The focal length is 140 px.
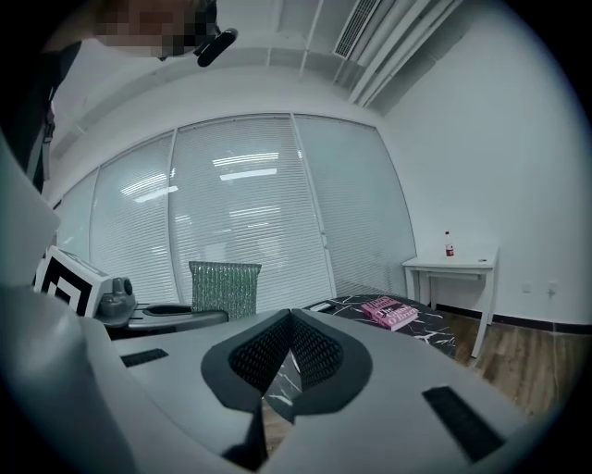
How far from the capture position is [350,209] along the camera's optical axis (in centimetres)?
109.3

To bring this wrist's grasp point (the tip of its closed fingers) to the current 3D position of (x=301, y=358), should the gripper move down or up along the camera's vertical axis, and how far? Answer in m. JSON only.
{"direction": "down", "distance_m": 0.028}

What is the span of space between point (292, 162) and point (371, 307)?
1.119 metres

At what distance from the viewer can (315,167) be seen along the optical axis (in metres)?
1.069

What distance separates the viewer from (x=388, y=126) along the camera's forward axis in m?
1.273

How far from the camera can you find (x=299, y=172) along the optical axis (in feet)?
3.368

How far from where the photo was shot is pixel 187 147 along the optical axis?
0.870 m

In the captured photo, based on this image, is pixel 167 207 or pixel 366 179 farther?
pixel 366 179

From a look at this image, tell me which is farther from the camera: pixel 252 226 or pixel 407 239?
pixel 407 239

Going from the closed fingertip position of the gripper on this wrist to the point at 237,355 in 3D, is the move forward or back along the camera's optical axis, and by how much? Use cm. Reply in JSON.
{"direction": "back", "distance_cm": 5.7}

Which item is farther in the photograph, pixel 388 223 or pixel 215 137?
pixel 388 223

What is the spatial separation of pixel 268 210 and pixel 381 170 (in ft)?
4.056

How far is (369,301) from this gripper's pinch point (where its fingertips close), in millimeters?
828

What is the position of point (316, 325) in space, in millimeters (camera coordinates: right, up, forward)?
(13, -52, 76)

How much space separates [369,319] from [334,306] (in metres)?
0.248

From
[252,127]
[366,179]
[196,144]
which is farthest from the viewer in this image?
[366,179]

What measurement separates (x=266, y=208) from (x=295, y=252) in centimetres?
36.2

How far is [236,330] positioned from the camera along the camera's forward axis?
0.211 feet

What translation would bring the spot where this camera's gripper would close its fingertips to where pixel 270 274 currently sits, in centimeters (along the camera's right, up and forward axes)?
(-15.2, -18.1, 79.1)

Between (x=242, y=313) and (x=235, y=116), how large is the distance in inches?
60.32

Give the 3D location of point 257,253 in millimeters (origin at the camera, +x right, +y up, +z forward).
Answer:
(-244, -93, 898)

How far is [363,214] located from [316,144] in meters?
0.750

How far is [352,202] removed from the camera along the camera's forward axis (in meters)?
1.106

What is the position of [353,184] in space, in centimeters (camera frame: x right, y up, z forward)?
(52.4, 48.2, 112.9)

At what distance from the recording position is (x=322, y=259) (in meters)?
0.980

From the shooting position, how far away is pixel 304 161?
3.426 feet

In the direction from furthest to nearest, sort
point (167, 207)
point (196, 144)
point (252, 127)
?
point (252, 127), point (196, 144), point (167, 207)
